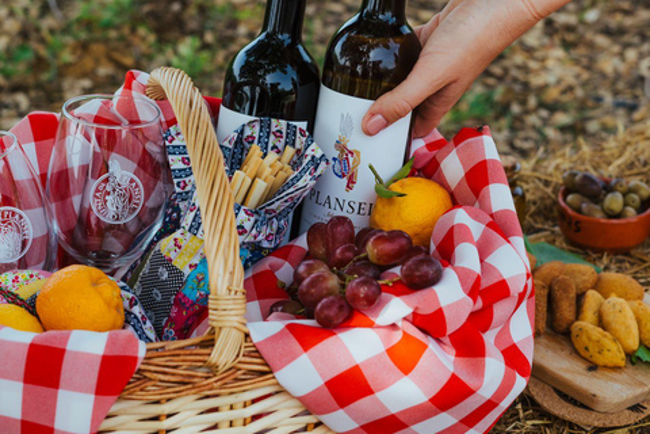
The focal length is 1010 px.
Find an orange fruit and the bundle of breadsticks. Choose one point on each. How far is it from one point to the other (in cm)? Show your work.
Orange fruit: pixel (80, 301), depth ≈ 73.2 cm
Bundle of breadsticks: pixel (260, 176), depth ≈ 85.9 cm
Offset across the image ≈ 15.6 cm
Depth offset = 85.9 - 73.2 = 12.7 cm
Total distance = sqrt(offset across the image^2 + depth offset^2) = sqrt(15.6^2 + 12.7^2) = 20.1 cm
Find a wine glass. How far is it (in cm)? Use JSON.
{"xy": [109, 179], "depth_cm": 80.8}
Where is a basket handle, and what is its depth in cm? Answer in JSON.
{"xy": [211, 214], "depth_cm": 70.5}
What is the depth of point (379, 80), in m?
0.888
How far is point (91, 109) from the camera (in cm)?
89.3
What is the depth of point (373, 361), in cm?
72.2
